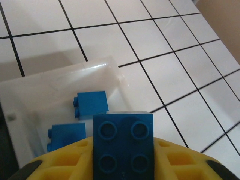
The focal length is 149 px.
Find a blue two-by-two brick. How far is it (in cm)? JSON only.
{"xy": [123, 144], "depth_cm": 7.9}
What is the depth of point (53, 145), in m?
0.163
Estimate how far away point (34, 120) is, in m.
0.189
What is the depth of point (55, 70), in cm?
15.2
